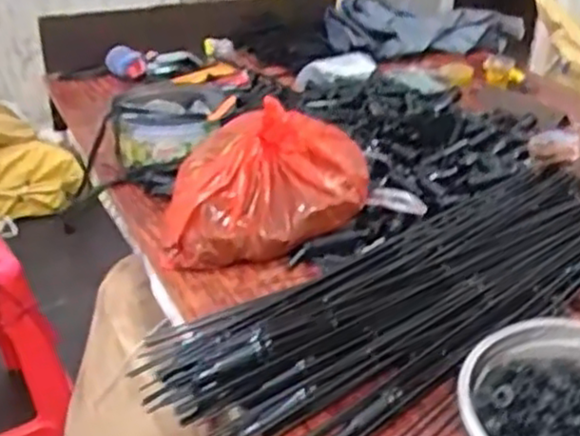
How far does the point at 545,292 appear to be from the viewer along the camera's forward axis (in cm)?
73.1

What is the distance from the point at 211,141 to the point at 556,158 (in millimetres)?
453

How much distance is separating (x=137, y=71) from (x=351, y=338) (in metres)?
0.929

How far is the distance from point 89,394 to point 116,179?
0.355 m

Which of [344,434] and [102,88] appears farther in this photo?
[102,88]

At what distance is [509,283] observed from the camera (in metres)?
0.731

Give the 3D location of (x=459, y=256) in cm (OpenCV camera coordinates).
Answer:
(18.0, 4.1, 75.5)

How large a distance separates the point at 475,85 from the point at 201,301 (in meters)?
0.878

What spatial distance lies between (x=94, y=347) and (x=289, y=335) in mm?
578

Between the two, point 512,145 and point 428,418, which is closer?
point 428,418

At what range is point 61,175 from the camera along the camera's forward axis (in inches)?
96.18

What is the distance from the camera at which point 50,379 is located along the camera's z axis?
1419mm

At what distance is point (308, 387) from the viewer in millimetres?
615

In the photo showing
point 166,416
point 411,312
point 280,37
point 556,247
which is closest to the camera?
point 411,312

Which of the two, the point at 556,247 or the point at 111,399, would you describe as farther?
the point at 111,399

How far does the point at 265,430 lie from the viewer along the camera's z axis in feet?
1.926

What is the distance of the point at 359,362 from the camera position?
2.116 ft

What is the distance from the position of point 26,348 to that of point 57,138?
4.249ft

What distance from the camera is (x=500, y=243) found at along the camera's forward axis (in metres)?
0.775

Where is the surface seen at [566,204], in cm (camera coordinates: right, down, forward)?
(32.5, -1.6, 84.2)

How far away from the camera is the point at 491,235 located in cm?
78.3

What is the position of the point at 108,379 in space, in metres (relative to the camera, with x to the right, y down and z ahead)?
(-0.282, 0.251, 1.097)

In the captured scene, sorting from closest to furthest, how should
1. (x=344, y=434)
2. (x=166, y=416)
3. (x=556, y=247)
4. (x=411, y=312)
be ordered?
(x=344, y=434) → (x=411, y=312) → (x=556, y=247) → (x=166, y=416)
